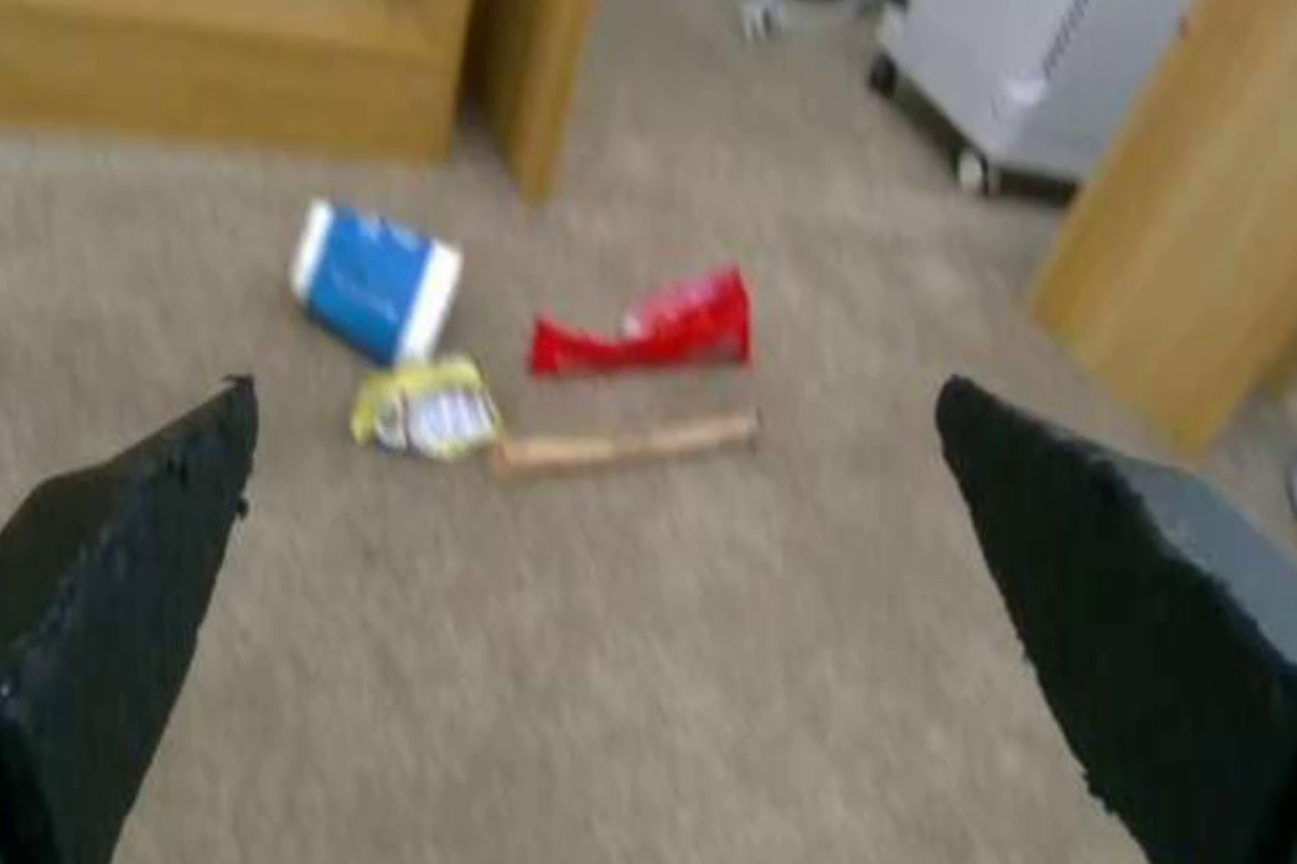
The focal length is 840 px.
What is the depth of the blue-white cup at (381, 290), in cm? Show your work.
Physical span ≈ 12.7 cm
Edges: (294, 257), (445, 316)
Span in the image = sqrt((445 - 294)^2 + (316 - 257)^2) = 162 px
Depth = focal length * physical span / span in the image = 840 * 12.7 / 162 = 65.9 cm
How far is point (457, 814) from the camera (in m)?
0.50
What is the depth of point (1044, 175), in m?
1.35
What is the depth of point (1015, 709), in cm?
70.2
